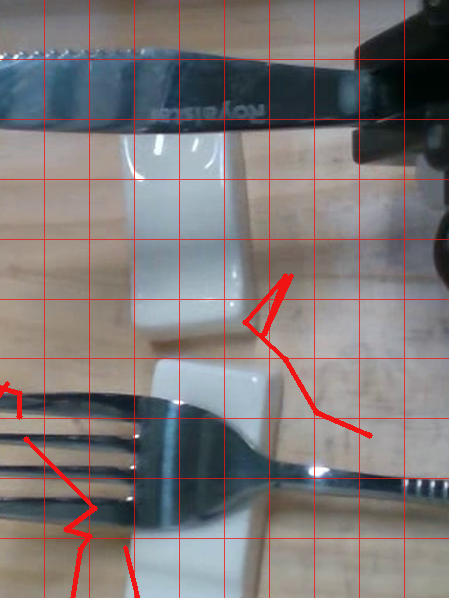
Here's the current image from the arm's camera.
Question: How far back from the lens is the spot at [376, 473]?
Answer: 24 centimetres.

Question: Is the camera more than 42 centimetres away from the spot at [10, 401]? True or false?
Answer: False.

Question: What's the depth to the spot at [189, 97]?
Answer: 17 centimetres.

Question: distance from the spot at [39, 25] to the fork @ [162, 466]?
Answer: 14 centimetres.

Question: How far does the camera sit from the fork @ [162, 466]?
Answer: 23 centimetres.

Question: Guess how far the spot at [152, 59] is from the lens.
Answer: 16 centimetres.

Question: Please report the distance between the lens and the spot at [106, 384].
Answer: 26 centimetres.

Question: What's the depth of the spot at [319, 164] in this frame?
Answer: 26 centimetres.

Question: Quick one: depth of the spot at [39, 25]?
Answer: 28 centimetres.

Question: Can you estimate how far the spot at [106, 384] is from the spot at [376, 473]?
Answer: 8 centimetres.

